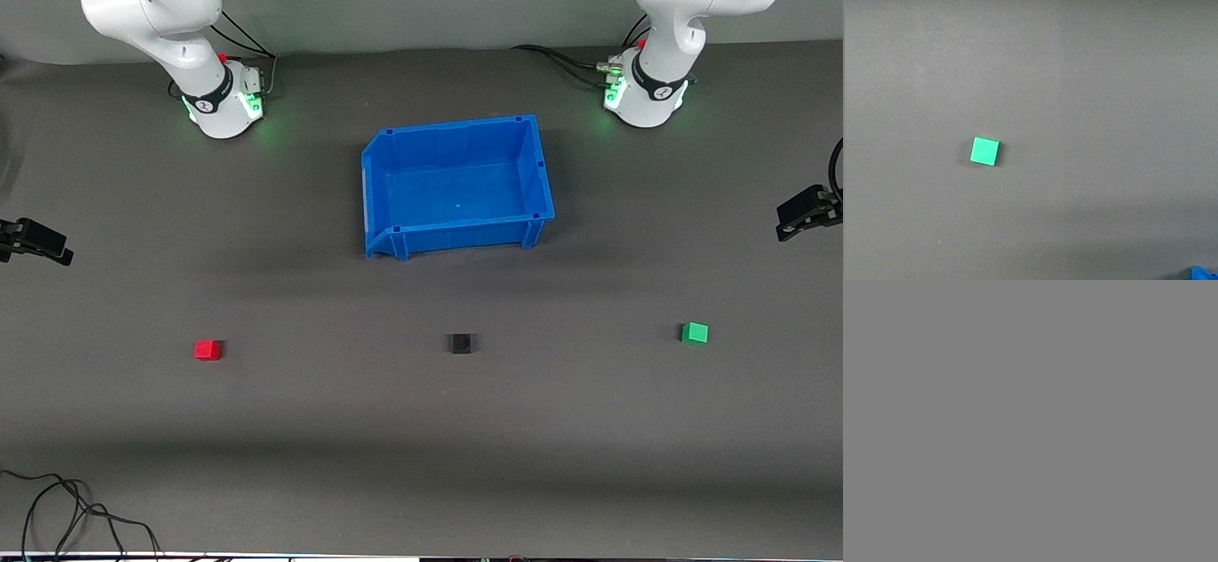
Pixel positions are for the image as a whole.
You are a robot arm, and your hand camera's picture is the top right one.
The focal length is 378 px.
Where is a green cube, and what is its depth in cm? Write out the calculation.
Location: (984, 151)
Edges: (981, 165), (988, 138)
Size in the image = √((988 - 981)² + (165 - 138)²) = 28 px
Actual size ≈ 4.0 cm
Depth = focal length · actual size / size in the image = 378 · 4.0 / 28 = 54.0 cm
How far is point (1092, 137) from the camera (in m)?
0.57
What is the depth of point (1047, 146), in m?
0.58
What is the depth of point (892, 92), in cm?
56.8
